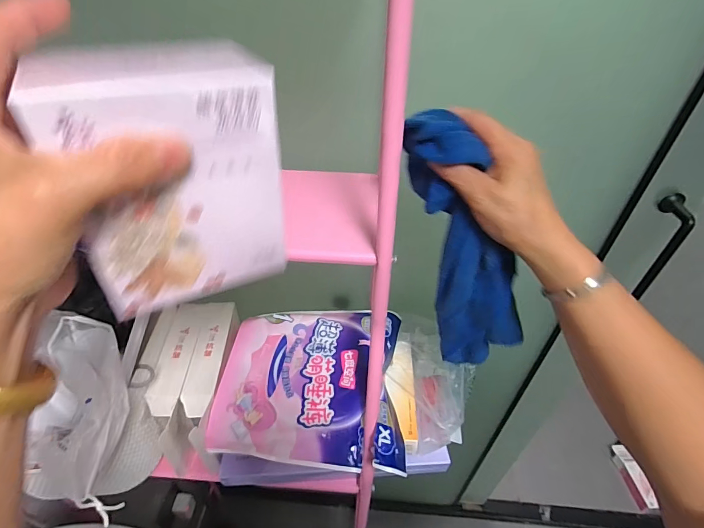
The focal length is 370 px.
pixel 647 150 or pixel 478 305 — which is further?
pixel 647 150

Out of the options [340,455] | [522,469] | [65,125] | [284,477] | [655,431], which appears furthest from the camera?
[522,469]

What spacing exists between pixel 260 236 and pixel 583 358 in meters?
0.26

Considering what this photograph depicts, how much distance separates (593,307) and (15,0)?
1.205ft

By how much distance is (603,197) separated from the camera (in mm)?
513

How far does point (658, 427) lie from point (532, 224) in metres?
0.16

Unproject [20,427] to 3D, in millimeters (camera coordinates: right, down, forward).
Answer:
(-158, 78, 177)

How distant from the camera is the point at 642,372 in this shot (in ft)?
0.84

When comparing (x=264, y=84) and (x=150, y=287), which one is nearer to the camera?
(x=264, y=84)

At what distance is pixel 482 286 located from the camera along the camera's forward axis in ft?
1.13

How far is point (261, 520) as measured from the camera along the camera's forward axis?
3.626 ft

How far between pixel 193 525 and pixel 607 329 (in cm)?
123.5

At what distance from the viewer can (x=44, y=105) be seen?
140 mm

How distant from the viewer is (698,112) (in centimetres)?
44.3

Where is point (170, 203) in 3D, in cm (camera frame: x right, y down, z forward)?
(-9.2, -3.1, 18.9)

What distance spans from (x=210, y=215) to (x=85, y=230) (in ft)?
0.19

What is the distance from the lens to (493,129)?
293mm

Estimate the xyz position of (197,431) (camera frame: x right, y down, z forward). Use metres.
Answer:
(-0.176, 0.191, 0.423)

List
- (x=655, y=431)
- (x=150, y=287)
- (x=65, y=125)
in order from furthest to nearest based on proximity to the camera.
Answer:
(x=655, y=431) > (x=150, y=287) > (x=65, y=125)

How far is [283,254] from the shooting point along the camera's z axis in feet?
0.80

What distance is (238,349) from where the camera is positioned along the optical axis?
501 mm

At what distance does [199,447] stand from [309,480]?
0.15m
